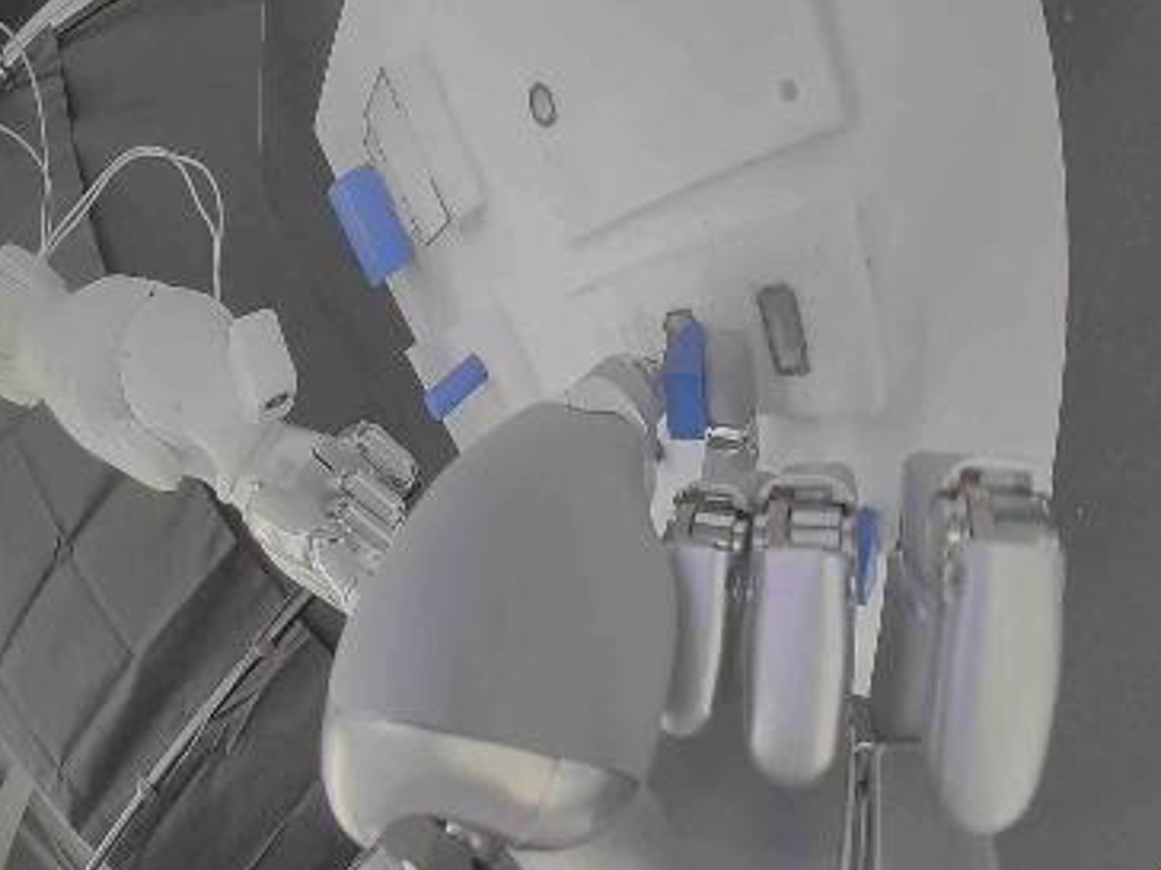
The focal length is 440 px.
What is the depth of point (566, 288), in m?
0.19
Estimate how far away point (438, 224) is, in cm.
19.2
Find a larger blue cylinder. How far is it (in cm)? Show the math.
Position in the image: (374, 231)
Edge pixels: (345, 172), (395, 272)
Apparent size = √((395 - 345)² + (272 - 172)²) = 112 px
Actual size ≈ 6.2 cm
Distance = focal length · actual size / apparent size = 440 · 6.2 / 112 = 24.4 cm
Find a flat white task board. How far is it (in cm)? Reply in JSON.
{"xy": [716, 55], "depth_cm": 9.7}
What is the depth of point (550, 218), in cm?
17.0
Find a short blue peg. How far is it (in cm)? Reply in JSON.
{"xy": [460, 387], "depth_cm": 24.7}
